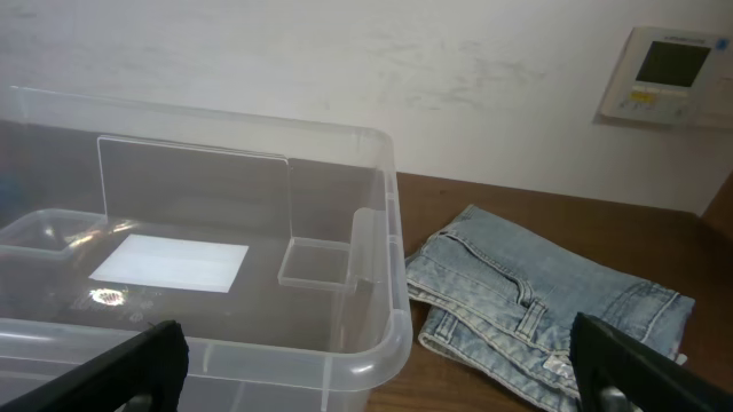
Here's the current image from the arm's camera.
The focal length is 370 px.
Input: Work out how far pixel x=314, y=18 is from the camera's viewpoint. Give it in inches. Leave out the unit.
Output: 21.0
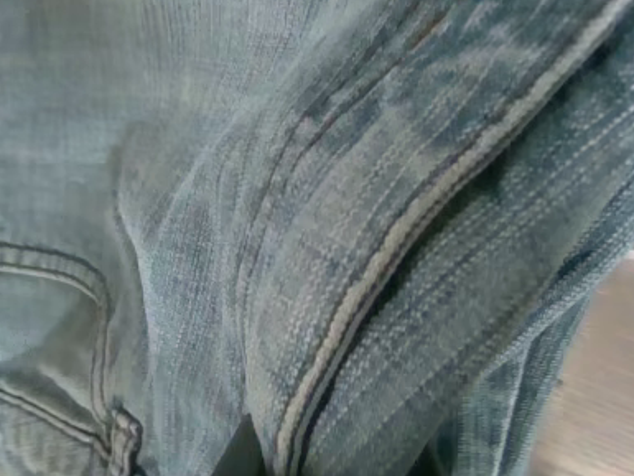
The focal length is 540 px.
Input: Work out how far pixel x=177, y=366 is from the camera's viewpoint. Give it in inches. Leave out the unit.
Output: 7.6
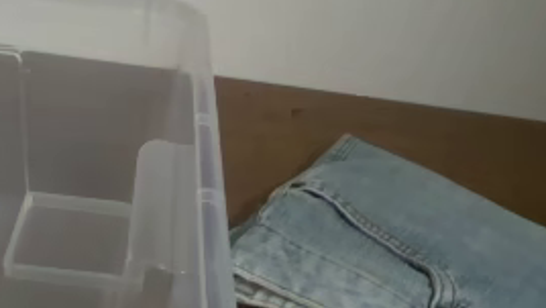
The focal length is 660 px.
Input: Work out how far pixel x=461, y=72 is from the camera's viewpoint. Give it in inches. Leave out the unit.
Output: 26.2
